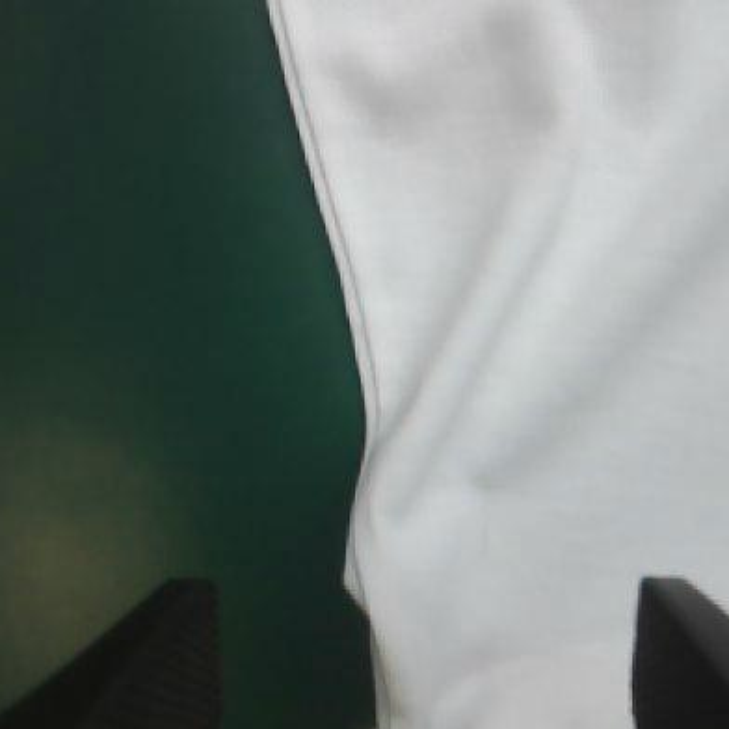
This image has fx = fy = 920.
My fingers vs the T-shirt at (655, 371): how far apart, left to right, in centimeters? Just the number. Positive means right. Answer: +5.4
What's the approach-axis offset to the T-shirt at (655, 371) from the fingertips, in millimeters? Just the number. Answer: 103
